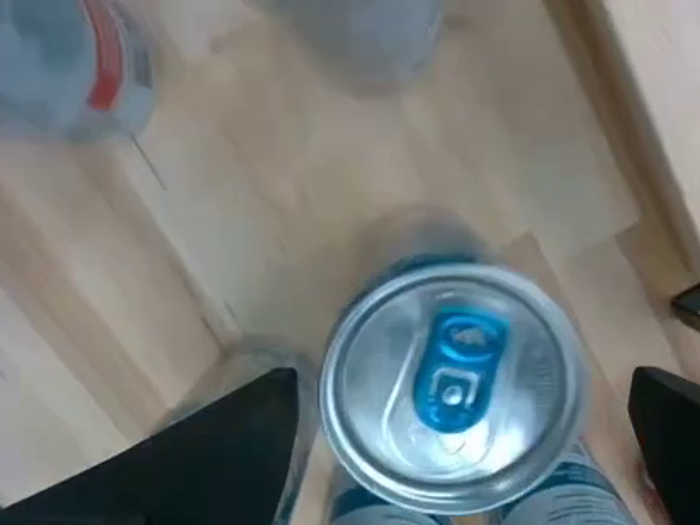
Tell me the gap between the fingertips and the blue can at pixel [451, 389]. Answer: 0.007 m
